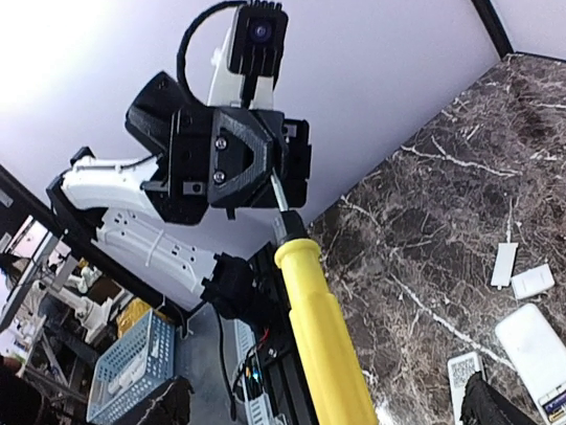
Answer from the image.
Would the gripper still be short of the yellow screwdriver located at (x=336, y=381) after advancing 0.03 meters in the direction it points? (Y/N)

N

